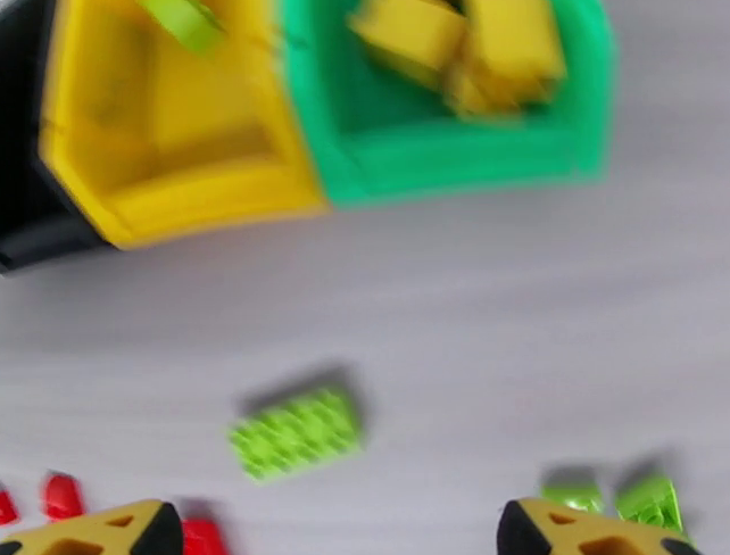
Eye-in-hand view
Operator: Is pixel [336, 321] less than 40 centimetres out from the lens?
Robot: Yes
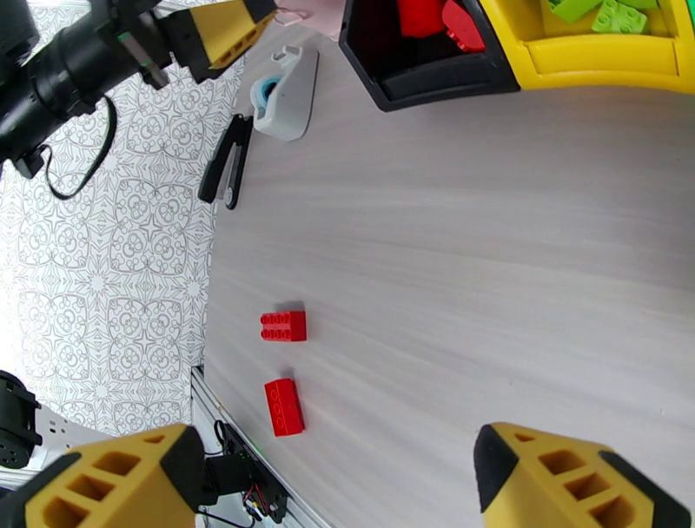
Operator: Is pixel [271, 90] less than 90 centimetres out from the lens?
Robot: Yes
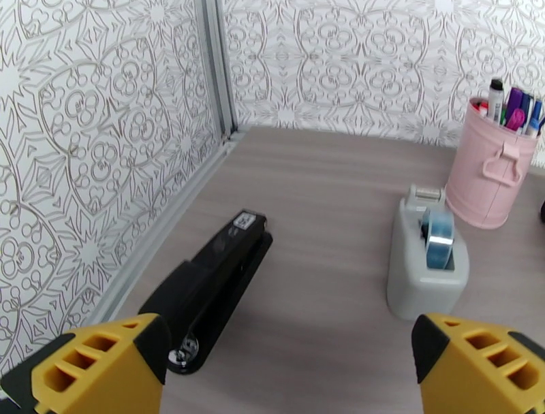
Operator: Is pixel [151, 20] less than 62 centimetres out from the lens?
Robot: Yes
